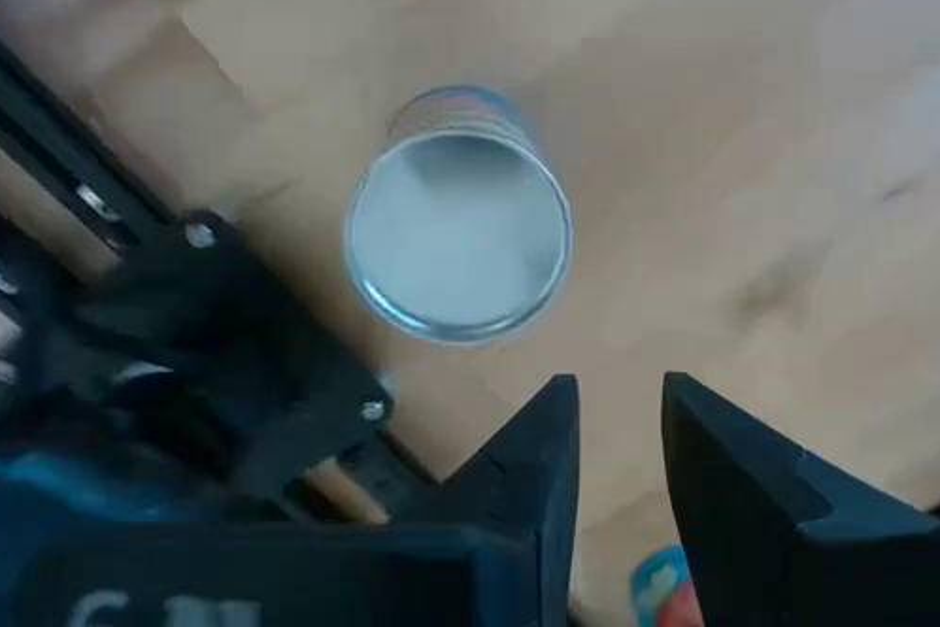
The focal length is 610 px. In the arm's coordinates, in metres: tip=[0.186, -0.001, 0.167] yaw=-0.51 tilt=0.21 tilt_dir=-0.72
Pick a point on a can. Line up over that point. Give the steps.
Can: pixel (457, 237)
Where the gripper would land: (533, 248)
Gap right in the image ≈ -0.023 m
Gap up in the image ≈ 0.004 m
Image right, in the arm's axes = (cos(yaw), sin(yaw)) = (cos(-0.51), sin(-0.51)) = (0.873, -0.488)
Image up, in the arm's axes = (-sin(yaw), cos(yaw)) = (0.488, 0.873)
Move = gap right · image right + gap up · image up = -0.023 · (0.873, -0.488) + 0.004 · (0.488, 0.873) = (-0.018, 0.015) m
Goal = tip + move = (0.186, -0.001) + (-0.018, 0.015) = (0.168, 0.014) m
Distance to move = √((-0.018)² + 0.015²) = 0.023 m
Lined up before the move (within 0.02 m)? 0.023 ≥ 0.02, so no
